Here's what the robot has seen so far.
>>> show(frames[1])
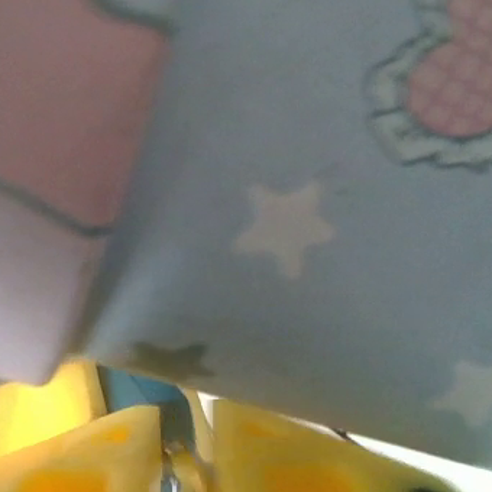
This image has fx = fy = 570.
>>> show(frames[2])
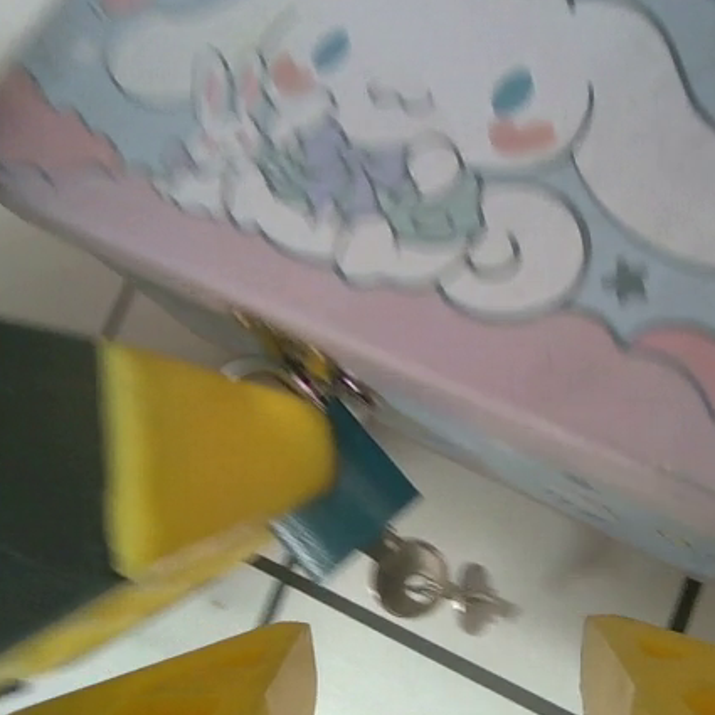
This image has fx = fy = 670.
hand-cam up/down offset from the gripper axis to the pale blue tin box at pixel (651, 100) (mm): up: 70
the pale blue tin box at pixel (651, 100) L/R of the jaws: right
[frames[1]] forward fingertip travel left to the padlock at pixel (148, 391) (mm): 13
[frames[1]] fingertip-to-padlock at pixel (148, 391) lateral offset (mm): left: 6
